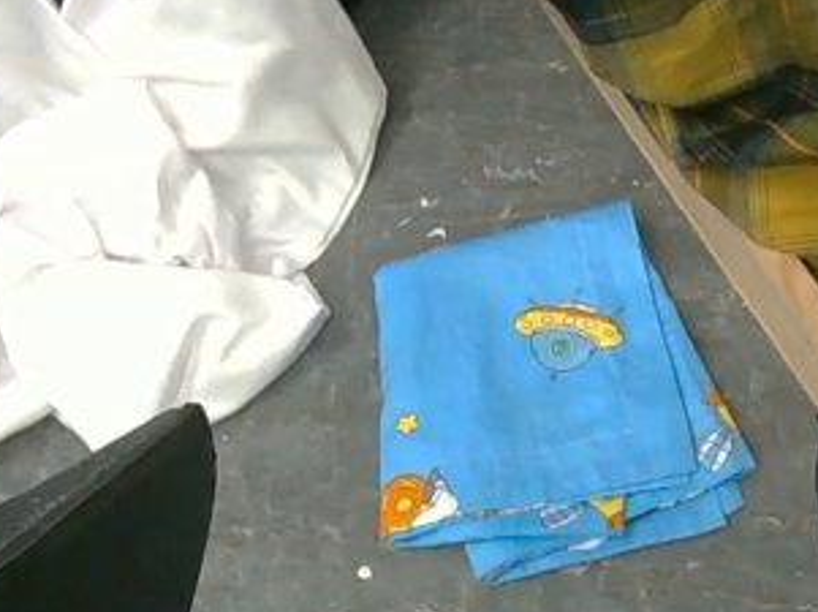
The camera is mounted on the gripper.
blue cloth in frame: Yep
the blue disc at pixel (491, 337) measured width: Not in this picture
